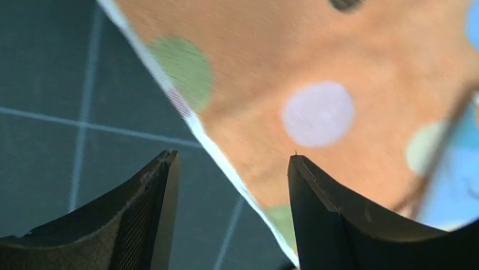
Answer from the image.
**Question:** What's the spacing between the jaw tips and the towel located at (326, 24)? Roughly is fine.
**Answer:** It measures 4 in.

